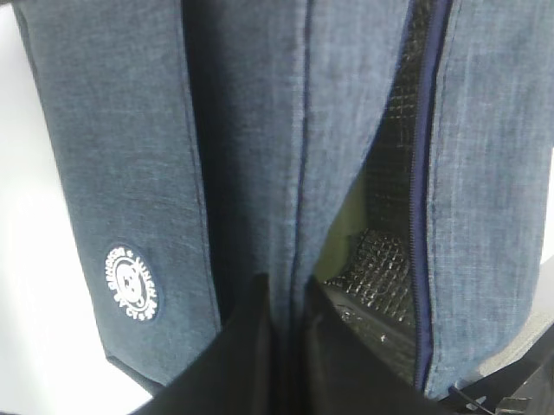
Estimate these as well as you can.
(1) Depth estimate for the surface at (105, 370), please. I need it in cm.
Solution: Estimated at 24.5 centimeters.
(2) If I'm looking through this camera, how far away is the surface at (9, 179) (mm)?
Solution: Close to 206 millimeters.
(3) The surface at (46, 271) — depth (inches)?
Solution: Around 8.7 inches.
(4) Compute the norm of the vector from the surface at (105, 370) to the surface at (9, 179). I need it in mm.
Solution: Roughly 118 millimeters in a straight line.
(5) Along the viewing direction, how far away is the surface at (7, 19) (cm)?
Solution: Approximately 19.9 centimeters.
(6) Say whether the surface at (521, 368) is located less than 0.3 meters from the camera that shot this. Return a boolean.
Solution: False
